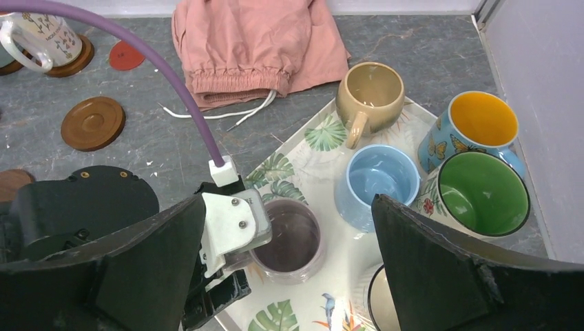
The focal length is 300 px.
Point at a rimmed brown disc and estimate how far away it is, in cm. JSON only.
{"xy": [61, 72], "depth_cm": 57.6}
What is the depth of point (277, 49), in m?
0.50
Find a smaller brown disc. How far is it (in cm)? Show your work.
Location: (91, 127)
Opposite edges: (71, 146), (116, 101)
Size in pixels = sqrt((116 - 71)**2 + (146 - 101)**2) = 64 px
Actual size ~ 10.8 cm
Depth = focal length * actual size / size in pixels = 300 * 10.8 / 64 = 50.6 cm
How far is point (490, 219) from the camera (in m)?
0.38
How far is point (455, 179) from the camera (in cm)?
40.7
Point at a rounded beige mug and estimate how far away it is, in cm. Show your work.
Location: (368, 121)
Opposite edges: (361, 64), (379, 130)
Size in pixels = sqrt((379 - 361)**2 + (130 - 64)**2) = 68 px
Actual size ~ 10.4 cm
Depth = focal length * actual size / size in pixels = 300 * 10.4 / 68 = 45.9 cm
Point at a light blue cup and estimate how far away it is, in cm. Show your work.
Location: (382, 170)
Opposite edges: (348, 222), (403, 152)
Size in pixels = sqrt((403 - 348)**2 + (222 - 152)**2) = 89 px
Actual size ~ 12.0 cm
Depth = focal length * actual size / size in pixels = 300 * 12.0 / 89 = 40.4 cm
